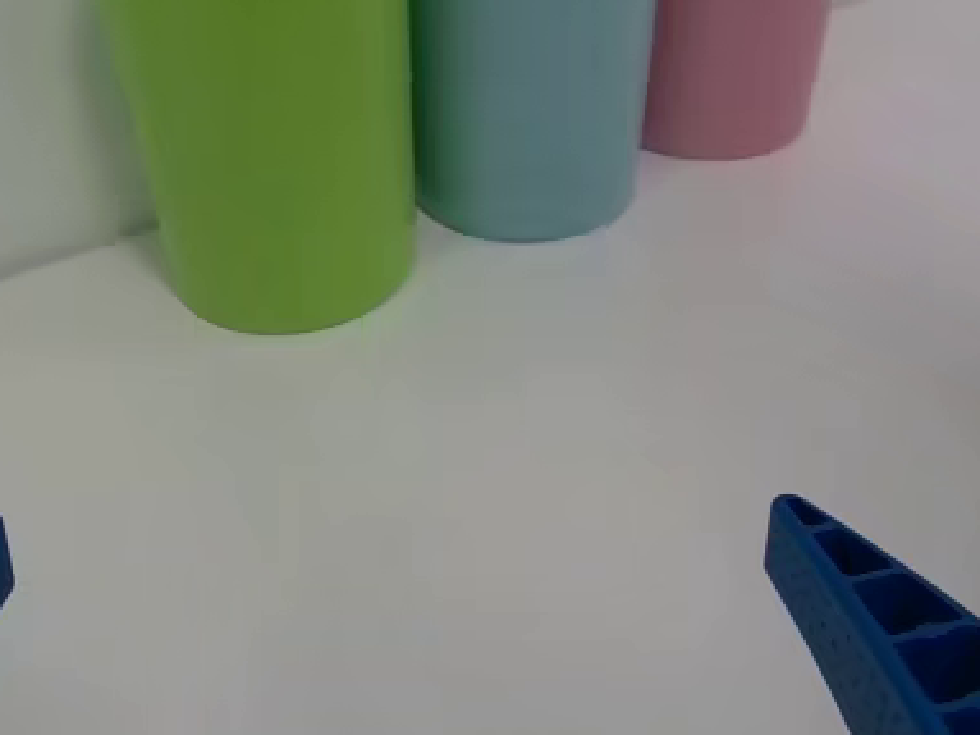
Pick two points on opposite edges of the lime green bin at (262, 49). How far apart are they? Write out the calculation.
True size ≈ 14.3 cm
Edge pixels: (129, 95), (408, 91)
Apparent size = √((408 − 129)² + (95 − 91)²) = 279 px
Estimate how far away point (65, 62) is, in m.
0.58
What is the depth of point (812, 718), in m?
0.37
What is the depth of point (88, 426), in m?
0.51
